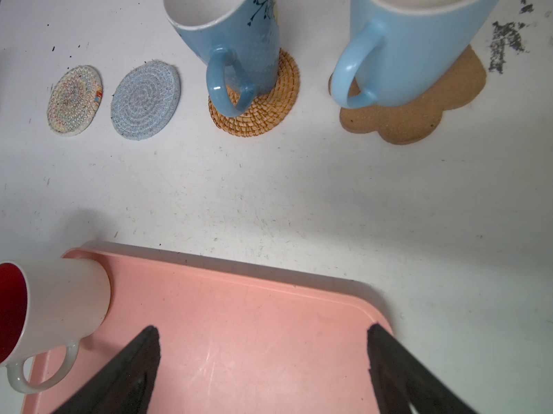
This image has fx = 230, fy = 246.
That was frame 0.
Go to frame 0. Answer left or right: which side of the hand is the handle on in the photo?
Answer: Left.
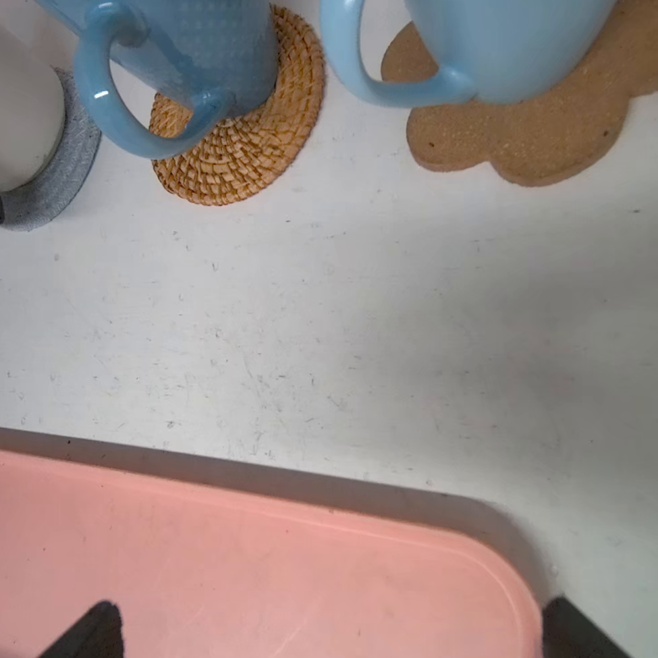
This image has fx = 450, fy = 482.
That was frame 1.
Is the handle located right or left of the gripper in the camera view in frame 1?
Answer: Left.
